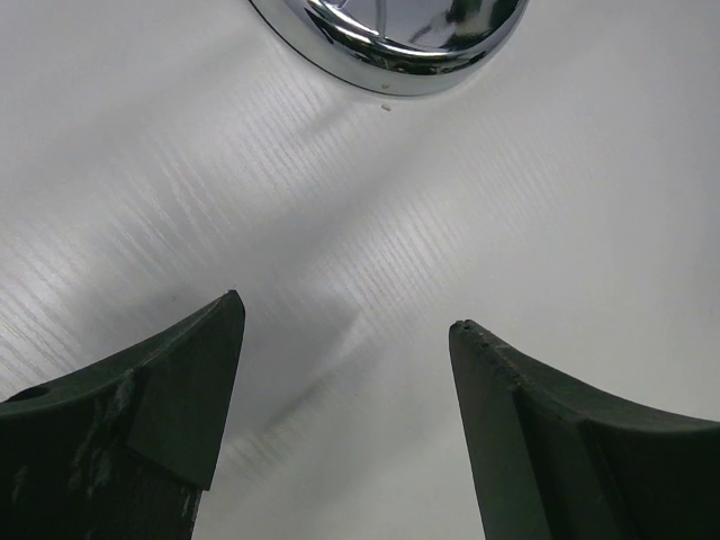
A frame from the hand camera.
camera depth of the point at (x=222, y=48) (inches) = 6.4
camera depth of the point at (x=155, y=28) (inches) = 6.0
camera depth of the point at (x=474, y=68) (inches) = 7.7
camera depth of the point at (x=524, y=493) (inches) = 3.4
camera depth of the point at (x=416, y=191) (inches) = 7.8
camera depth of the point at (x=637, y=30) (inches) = 10.2
